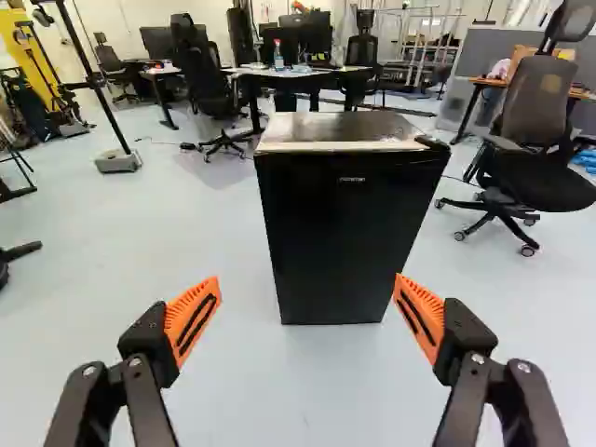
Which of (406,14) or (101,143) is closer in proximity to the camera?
(101,143)

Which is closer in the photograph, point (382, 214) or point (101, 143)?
point (382, 214)

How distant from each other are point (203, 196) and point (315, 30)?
1.961m

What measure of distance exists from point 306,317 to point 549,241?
171.0 cm

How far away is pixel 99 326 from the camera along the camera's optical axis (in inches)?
40.95

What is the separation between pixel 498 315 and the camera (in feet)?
3.449

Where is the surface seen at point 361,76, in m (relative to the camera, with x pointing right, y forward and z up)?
(0.535, 2.149, 1.523)

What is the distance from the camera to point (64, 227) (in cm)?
164.4

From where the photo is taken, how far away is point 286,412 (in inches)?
30.73

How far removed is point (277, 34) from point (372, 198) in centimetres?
252.2

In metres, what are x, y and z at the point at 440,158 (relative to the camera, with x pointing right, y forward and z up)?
(0.323, 0.533, 0.179)

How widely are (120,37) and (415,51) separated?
247.82 inches

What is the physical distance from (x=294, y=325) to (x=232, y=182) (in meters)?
1.592

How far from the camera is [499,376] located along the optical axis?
102mm

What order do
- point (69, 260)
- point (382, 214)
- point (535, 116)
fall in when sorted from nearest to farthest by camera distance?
point (382, 214)
point (535, 116)
point (69, 260)

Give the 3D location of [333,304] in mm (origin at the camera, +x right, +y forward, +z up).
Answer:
(113, 930, -302)

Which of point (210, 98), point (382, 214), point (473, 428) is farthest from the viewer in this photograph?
point (210, 98)

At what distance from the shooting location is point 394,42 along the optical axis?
5043mm

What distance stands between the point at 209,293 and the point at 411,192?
0.569 m

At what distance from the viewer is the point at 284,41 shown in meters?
2.186

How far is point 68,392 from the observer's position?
89mm

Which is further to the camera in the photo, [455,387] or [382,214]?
[382,214]

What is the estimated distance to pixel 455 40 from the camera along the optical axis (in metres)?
4.981
